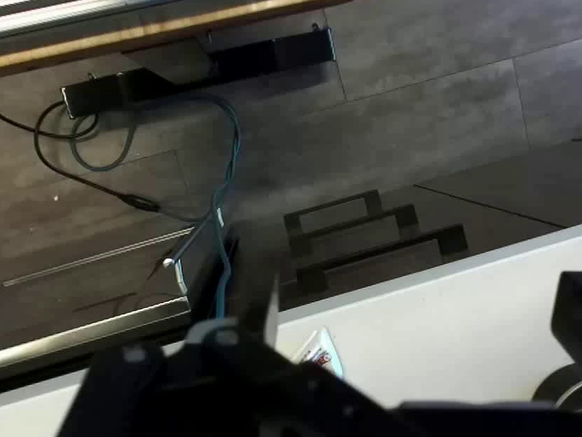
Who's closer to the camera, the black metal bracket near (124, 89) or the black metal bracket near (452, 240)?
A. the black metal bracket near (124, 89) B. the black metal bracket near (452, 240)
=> B
